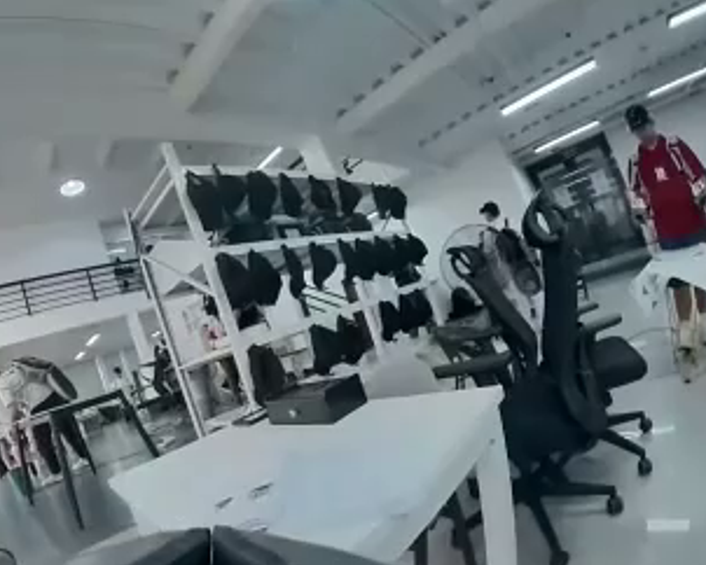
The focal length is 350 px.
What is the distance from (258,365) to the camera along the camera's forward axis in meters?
1.338

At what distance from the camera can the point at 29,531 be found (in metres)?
1.139

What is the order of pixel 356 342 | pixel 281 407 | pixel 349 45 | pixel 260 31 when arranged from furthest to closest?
pixel 349 45 → pixel 260 31 → pixel 356 342 → pixel 281 407

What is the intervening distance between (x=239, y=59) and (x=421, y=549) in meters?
2.869

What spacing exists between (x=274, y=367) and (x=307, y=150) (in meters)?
2.539

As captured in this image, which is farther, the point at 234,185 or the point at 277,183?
the point at 277,183

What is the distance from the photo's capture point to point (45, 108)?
148.6cm

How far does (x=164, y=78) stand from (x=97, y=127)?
2.015 feet

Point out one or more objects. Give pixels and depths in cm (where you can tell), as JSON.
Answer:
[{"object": "open book", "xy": [244, 496], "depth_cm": 45.7}, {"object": "white table", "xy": [379, 461], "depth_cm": 51.0}, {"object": "shelving rack", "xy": [284, 262]}, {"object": "black office chair", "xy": [559, 372]}, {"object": "black box", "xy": [314, 395], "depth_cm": 79.6}]

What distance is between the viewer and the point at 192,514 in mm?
424

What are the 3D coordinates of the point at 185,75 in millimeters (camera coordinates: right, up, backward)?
(-970, 1421, -2065)

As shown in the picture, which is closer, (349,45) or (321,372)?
(321,372)

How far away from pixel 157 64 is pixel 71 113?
0.649 meters

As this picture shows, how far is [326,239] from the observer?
201.8cm

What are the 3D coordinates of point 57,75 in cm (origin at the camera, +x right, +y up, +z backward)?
(-155.8, 135.0, -150.4)

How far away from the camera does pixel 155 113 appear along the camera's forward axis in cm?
209.2

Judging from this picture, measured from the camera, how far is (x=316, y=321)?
1.733m

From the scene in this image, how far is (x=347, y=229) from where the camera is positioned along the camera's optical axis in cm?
255.9
